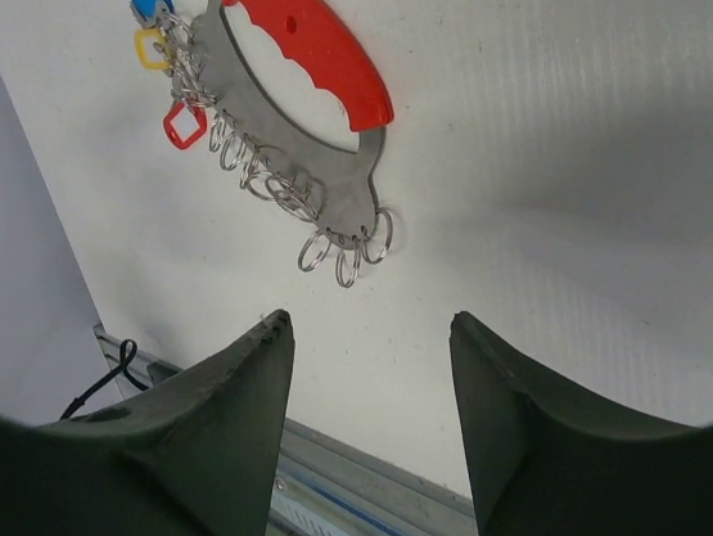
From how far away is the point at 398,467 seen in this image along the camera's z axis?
10.73 inches

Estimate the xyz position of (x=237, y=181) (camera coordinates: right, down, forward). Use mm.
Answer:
(-68, -49, 288)

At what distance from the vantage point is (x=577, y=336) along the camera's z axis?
6.43 inches

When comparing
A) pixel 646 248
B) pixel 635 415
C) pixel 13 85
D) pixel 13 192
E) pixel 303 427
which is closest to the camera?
pixel 635 415

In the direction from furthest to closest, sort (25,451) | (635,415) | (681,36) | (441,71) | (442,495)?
(442,495), (441,71), (681,36), (635,415), (25,451)

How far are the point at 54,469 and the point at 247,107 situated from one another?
23.1 cm

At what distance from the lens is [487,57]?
0.15 m

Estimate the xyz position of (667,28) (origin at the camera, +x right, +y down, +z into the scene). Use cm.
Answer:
(7.5, -5.8, 11.6)

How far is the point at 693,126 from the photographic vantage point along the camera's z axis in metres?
0.12

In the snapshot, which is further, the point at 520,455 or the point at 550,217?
the point at 550,217

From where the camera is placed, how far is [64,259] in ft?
2.25

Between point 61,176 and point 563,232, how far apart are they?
0.57m

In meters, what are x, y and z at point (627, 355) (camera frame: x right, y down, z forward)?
(0.085, 0.027, 0.153)

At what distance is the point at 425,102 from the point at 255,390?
11.8cm

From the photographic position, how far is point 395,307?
8.90 inches

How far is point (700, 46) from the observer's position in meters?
0.11

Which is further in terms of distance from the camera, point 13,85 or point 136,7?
point 13,85

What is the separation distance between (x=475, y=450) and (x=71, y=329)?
2.347ft

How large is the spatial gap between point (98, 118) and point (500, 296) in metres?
0.37

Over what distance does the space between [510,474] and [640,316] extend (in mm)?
85

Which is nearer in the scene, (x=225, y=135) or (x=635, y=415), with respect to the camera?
(x=635, y=415)

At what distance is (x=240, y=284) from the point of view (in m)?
0.33

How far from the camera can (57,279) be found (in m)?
0.68
